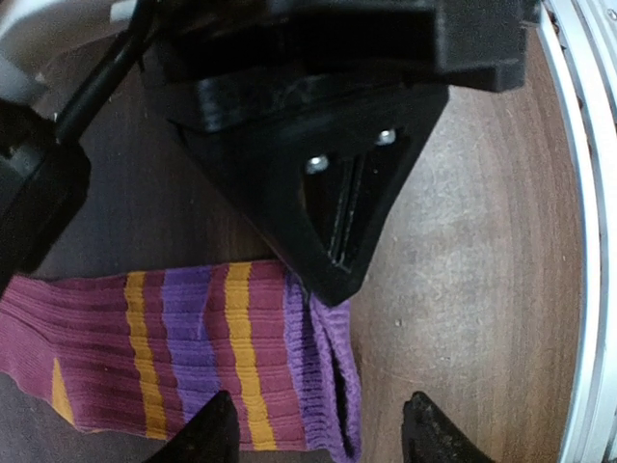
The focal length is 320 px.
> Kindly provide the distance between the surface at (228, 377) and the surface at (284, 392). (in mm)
25 millimeters
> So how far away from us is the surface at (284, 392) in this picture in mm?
125 millimeters
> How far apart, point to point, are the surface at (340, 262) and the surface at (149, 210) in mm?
92 millimeters
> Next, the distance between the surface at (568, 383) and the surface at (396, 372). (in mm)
100 millimeters
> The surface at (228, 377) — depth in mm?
125 millimeters
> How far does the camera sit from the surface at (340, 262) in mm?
105 millimeters
